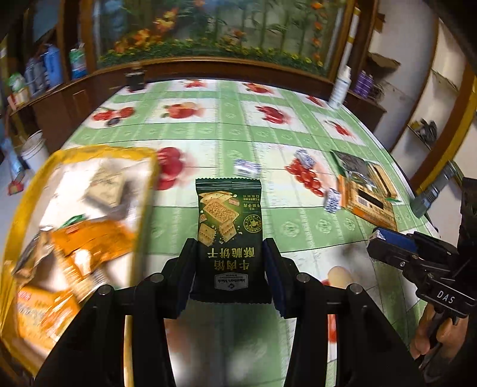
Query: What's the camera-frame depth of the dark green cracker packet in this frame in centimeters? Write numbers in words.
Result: Eleven centimetres
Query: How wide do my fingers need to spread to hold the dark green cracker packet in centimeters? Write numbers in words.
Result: Four centimetres
